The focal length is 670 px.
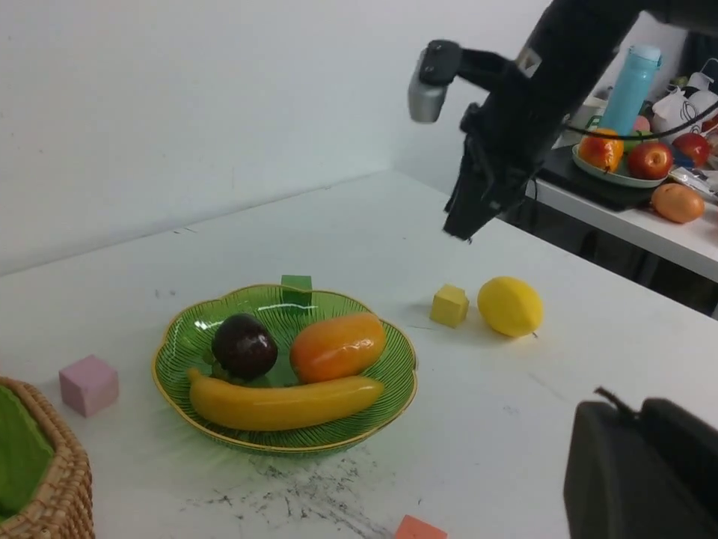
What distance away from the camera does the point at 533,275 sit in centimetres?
96.6

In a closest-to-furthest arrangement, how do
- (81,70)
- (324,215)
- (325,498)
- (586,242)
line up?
(325,498) → (81,70) → (324,215) → (586,242)

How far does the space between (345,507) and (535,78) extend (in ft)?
1.21

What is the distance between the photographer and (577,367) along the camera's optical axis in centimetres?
77.9

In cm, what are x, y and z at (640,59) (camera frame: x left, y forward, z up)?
(-53.2, 128.2, 39.7)

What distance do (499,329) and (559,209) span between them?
563mm

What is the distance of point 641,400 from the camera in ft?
2.43

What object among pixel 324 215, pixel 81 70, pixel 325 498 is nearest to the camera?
pixel 325 498

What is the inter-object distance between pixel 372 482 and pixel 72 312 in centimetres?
37.5

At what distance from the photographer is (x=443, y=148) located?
132.8 centimetres

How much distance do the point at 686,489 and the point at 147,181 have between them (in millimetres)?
843

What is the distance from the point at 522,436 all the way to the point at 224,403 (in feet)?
0.97

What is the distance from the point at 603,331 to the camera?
2.808ft

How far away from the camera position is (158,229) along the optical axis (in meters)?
0.91

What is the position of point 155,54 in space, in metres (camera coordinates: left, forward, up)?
(0.232, 0.777, 0.245)

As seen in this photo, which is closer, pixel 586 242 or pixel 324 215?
pixel 324 215

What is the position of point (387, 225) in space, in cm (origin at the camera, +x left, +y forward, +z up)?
(-4.4, 103.9, 6.7)

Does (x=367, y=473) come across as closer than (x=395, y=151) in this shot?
Yes

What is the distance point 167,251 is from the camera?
87.6 cm

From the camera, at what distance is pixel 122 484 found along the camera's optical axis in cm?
54.6

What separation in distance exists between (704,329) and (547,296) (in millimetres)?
210

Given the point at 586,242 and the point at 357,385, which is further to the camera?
the point at 586,242

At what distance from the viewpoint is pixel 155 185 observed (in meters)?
0.87
